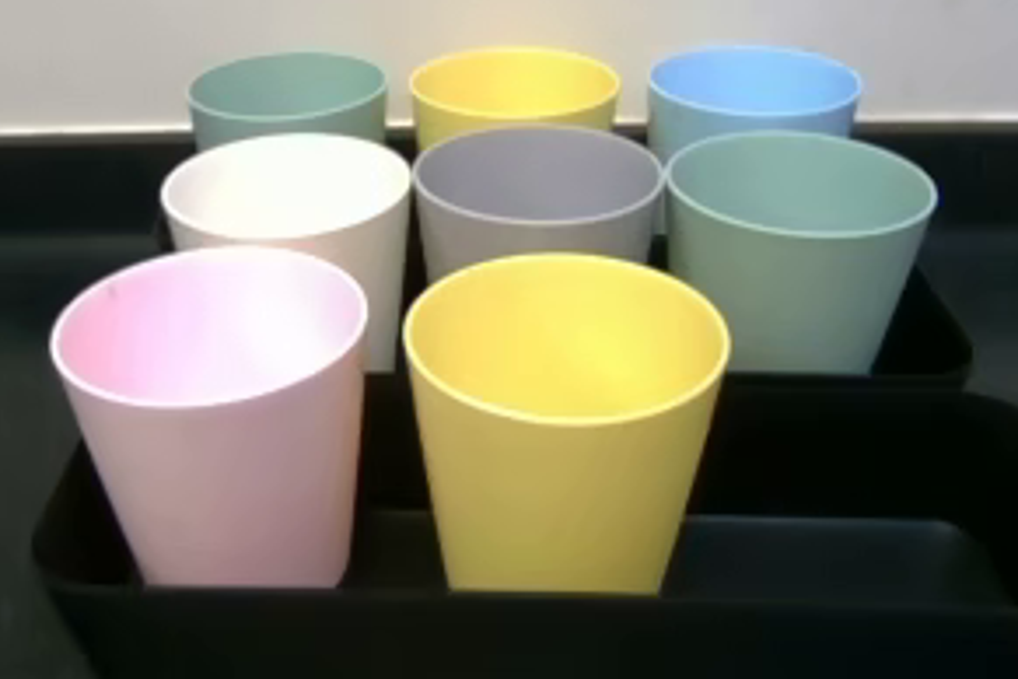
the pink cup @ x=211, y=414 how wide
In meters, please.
0.066 m.
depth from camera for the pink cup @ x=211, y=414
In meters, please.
0.242 m.
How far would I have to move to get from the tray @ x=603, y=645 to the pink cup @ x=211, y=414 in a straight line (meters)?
0.104 m.
